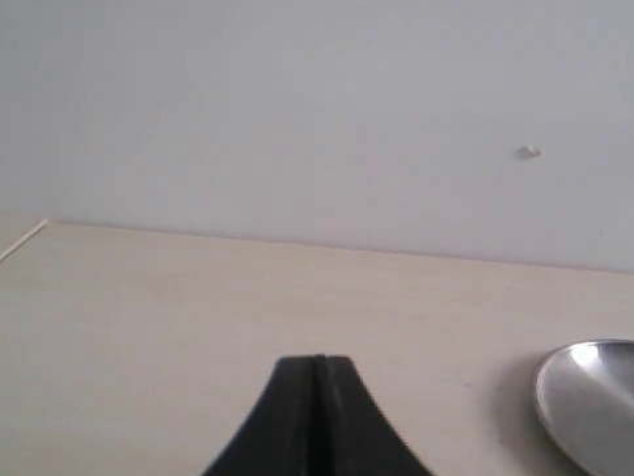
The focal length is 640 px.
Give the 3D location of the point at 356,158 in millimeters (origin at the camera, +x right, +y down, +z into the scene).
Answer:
(42, -83, 670)

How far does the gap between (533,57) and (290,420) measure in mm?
589

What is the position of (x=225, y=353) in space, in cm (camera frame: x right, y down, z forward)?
(-7.3, 9.3, 52.0)

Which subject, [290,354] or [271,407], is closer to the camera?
[271,407]

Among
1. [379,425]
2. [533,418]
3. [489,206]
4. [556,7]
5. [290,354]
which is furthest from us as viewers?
[489,206]

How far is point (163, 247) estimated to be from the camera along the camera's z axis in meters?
0.695

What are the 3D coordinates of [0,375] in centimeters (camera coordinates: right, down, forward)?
(-23.3, 10.1, 47.9)

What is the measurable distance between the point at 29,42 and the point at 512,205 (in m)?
0.520

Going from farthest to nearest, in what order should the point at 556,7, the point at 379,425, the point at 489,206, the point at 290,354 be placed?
1. the point at 489,206
2. the point at 556,7
3. the point at 290,354
4. the point at 379,425

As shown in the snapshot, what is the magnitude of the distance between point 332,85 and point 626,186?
0.313 metres

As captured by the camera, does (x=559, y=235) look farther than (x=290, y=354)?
Yes

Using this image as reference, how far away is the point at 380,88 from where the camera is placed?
2.080 ft

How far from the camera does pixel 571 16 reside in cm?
58.7

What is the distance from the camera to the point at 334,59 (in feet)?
2.053

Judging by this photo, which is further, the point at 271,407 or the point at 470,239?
the point at 470,239

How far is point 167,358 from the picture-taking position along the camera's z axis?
51.0 cm

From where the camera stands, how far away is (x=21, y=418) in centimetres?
43.8

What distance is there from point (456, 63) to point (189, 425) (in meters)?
0.407

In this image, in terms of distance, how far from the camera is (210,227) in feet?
2.381

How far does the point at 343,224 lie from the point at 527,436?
31.9 centimetres

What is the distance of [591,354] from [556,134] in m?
0.230

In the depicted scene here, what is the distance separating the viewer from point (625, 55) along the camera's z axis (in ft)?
1.963

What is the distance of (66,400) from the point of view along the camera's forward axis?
0.457 m
